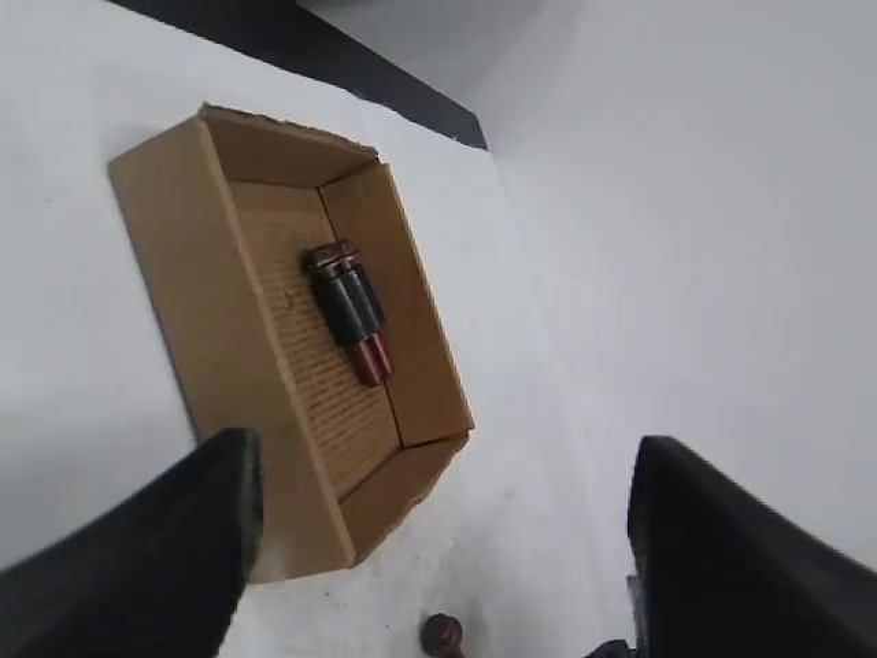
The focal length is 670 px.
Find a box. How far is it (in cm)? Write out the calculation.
Pixel: (155, 237)
Endpoints: (228, 108), (375, 547)
Size in the image = √((375 − 228)² + (547 − 108)²) = 463 px
Actual size ≈ 16.3 cm
Depth = focal length × actual size ÷ size in the image = 670 × 16.3 ÷ 463 = 23.6 cm
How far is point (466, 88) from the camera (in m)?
0.83
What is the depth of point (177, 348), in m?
0.22
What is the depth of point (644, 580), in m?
0.11
